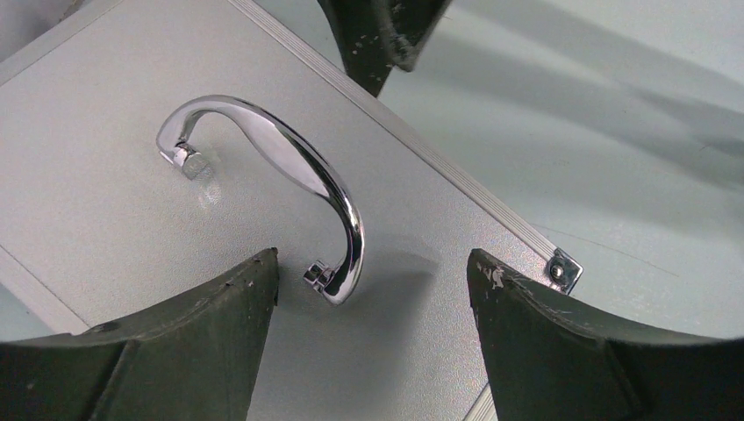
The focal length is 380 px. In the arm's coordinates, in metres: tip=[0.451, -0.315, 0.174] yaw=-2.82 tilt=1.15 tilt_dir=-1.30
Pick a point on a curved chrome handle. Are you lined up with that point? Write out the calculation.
Curved chrome handle: at (282, 146)
Spot straight below the gripper: (369, 260)
Offset right in the picture ≈ -0.031 m
Offset up in the picture ≈ 0.029 m
Picture right, in the arm's axes = (cos(yaw), sin(yaw)) = (cos(-2.82), sin(-2.82)) = (-0.949, -0.316)
Picture up, in the arm's axes = (-sin(yaw), cos(yaw)) = (0.316, -0.949)
Move = offset right × picture right + offset up × picture up = -0.031 × (-0.949, -0.316) + 0.029 × (0.316, -0.949) = (0.039, -0.018) m
Target = tip + move = (0.451, -0.315) + (0.039, -0.018) = (0.490, -0.333) m
Length of the move = √(0.039² + (-0.018)²) = 0.043 m
Lined up (within 0.02 m)? 0.043 ≥ 0.02, so no
